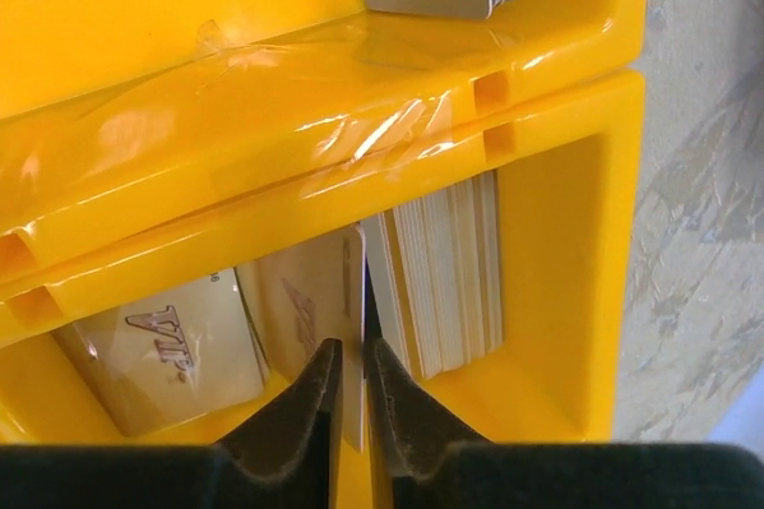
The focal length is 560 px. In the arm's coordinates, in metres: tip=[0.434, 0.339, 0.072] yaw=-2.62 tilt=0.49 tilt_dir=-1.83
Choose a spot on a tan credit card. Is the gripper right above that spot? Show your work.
Tan credit card: pixel (302, 285)
Going straight down, the gripper lands at: (340, 325)
Error right in the picture ≈ -0.007 m
Error up in the picture ≈ 0.006 m
Picture right, in the arm's axes = (cos(yaw), sin(yaw)) = (cos(-2.62), sin(-2.62)) = (-0.867, -0.498)
Picture up, in the arm's axes = (-sin(yaw), cos(yaw)) = (0.498, -0.867)
Move = error right × picture right + error up × picture up = -0.007 × (-0.867, -0.498) + 0.006 × (0.498, -0.867) = (0.009, -0.002) m
Target = tip + move = (0.434, 0.339) + (0.009, -0.002) = (0.443, 0.337) m
Length of the move = √(0.009² + (-0.002)²) = 0.009 m
Lined up (within 0.02 m)? 0.009 < 0.02, so yes
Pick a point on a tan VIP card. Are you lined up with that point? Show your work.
Tan VIP card: pixel (163, 351)
Going straight down, the gripper lands at: (340, 325)
Error right in the picture ≈ -0.050 m
Error up in the picture ≈ -0.025 m
Picture right, in the arm's axes = (cos(yaw), sin(yaw)) = (cos(-2.62), sin(-2.62)) = (-0.867, -0.498)
Picture up, in the arm's axes = (-sin(yaw), cos(yaw)) = (0.498, -0.867)
Move = error right × picture right + error up × picture up = -0.050 × (-0.867, -0.498) + (-0.025) × (0.498, -0.867) = (0.031, 0.047) m
Target = tip + move = (0.434, 0.339) + (0.031, 0.047) = (0.465, 0.386) m
Length of the move = √(0.031² + 0.047²) = 0.056 m
Lined up (within 0.02 m)? 0.056 ≥ 0.02, so no
